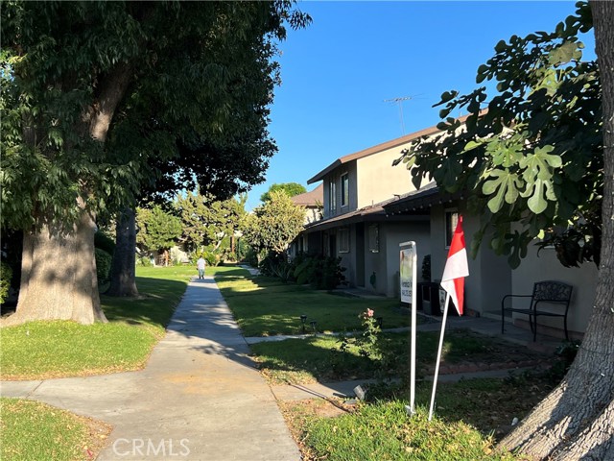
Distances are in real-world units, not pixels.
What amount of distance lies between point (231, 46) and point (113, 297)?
1079cm

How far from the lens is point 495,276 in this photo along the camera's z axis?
12.0 metres

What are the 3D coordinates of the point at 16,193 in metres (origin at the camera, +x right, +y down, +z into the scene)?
(-4.53, -0.58, 8.26)

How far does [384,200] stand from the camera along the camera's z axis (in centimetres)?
2214

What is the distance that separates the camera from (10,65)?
27.3 feet

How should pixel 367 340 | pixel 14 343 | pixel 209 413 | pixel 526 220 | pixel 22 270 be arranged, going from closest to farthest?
pixel 526 220 < pixel 209 413 < pixel 367 340 < pixel 14 343 < pixel 22 270

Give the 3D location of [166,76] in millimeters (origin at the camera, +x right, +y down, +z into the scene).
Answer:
(-2563, -2808, 9656)

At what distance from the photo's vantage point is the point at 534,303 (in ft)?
31.4

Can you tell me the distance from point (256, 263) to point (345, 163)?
23.6m

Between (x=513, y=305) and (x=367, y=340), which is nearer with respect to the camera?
(x=367, y=340)

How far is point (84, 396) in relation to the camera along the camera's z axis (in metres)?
6.64

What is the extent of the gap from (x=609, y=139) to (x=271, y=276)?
28.4m

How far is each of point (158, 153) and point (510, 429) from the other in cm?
879

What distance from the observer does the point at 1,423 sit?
16.8ft

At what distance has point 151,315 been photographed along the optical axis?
14.3 meters

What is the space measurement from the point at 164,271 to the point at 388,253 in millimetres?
32990

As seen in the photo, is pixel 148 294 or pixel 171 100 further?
pixel 148 294

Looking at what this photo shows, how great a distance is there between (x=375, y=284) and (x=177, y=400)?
1365 centimetres

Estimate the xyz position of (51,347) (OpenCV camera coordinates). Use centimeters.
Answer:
(-421, 192, 871)

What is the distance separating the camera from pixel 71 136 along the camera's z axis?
8703 millimetres

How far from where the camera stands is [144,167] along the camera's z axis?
414 inches

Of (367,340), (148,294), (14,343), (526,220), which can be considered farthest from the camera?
(148,294)

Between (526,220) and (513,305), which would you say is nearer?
(526,220)
